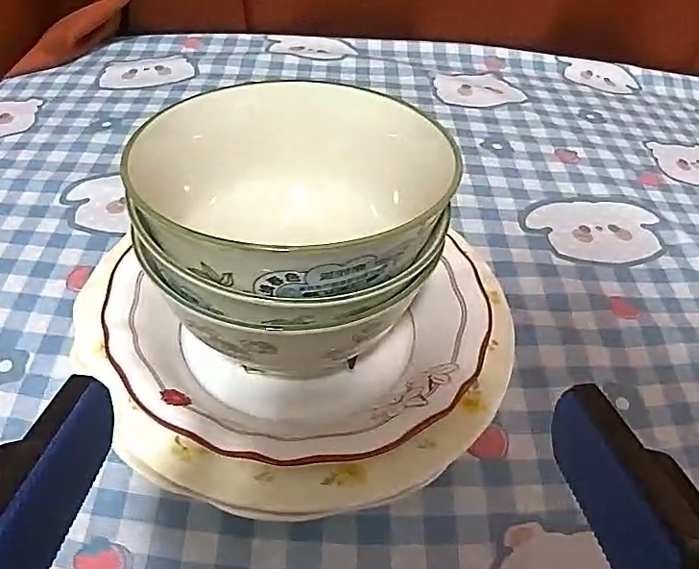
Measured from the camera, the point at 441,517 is 249 millimeters away.
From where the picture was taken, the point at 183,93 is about 514 millimeters away.
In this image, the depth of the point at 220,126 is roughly 246 millimeters.
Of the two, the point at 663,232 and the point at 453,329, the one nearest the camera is the point at 453,329.
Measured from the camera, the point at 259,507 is 204 millimeters away.
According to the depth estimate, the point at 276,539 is 236 millimeters from the camera.
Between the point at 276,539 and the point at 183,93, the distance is 417 millimeters.
